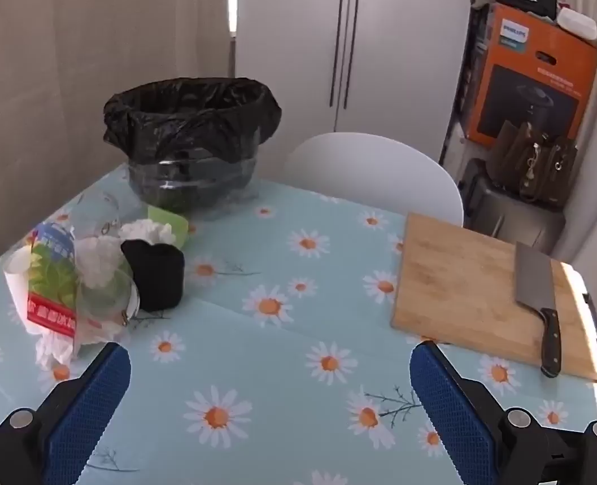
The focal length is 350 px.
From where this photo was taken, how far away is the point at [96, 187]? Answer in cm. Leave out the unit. 59.2
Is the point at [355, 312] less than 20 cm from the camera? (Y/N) N
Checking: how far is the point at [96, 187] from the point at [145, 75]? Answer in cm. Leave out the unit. 52.3
